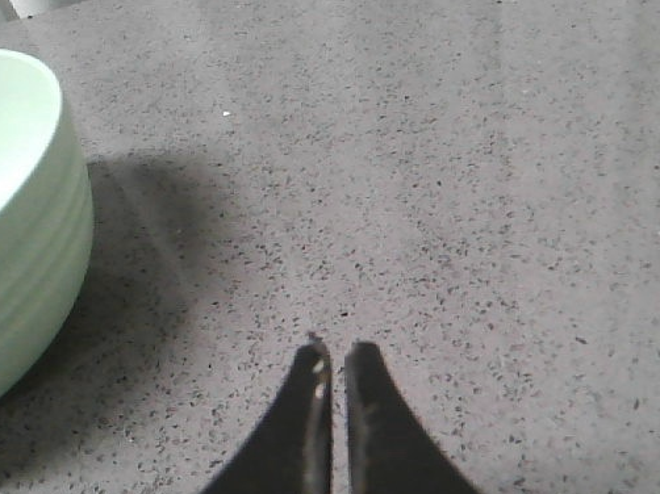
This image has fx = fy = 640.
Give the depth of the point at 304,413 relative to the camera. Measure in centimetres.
8.9
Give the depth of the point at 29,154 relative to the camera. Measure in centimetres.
30.5
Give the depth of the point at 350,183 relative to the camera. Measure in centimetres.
32.2
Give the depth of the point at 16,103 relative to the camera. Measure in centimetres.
29.3
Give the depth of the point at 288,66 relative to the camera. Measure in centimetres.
41.7
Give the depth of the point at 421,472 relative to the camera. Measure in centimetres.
7.5
